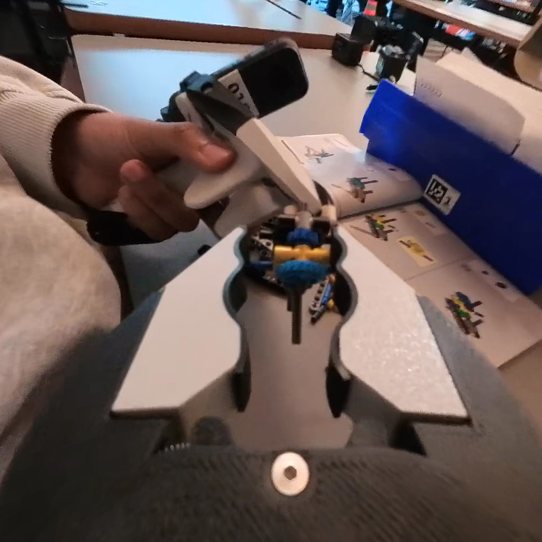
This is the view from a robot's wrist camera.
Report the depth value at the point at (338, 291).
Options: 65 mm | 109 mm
109 mm
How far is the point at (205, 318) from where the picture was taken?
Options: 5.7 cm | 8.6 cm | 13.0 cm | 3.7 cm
8.6 cm
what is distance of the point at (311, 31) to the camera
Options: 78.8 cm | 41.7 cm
78.8 cm
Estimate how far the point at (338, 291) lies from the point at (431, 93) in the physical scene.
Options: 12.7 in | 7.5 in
12.7 in
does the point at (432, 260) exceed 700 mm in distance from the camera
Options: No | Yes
No
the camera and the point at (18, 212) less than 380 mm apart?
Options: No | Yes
Yes
